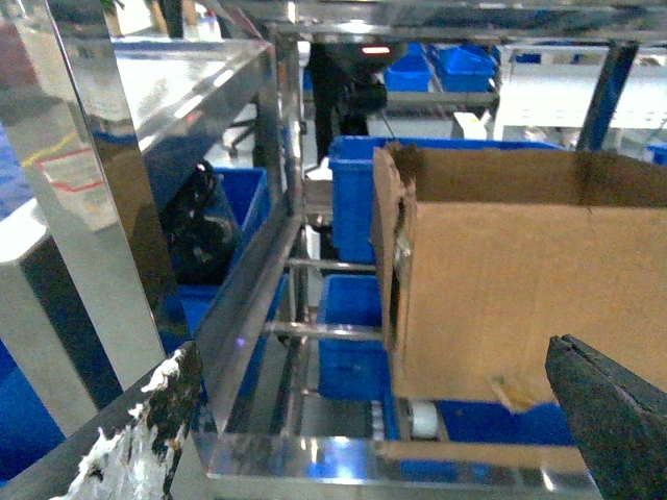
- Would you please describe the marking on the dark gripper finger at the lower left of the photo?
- It has irregular, bright white patches that stand out against its dark surface.
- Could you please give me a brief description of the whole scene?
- The view shows an area filled with shiny metal framing and several blue containers. A large open brown cardboard box stands on the right side, and dark gripper fingers reach in from the lower corners.
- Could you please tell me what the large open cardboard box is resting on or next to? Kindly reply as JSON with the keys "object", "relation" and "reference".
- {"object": "large open cardboard box", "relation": "next to", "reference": "metal frame"}
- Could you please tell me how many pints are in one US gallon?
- Eight pints
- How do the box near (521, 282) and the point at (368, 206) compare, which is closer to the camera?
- The box near (521, 282).
